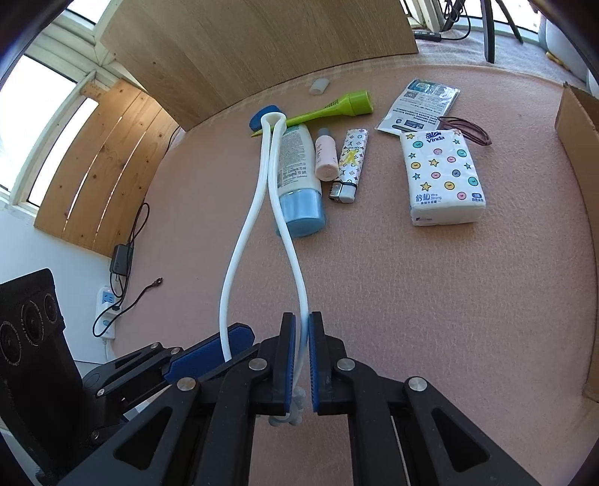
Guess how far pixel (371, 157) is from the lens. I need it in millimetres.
192 mm.
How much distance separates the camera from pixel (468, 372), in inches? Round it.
4 in.
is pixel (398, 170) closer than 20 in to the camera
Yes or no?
Yes.
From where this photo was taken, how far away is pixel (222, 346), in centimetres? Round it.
11 cm.
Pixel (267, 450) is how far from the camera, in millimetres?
156 mm.
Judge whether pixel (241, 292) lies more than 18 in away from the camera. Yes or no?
No.
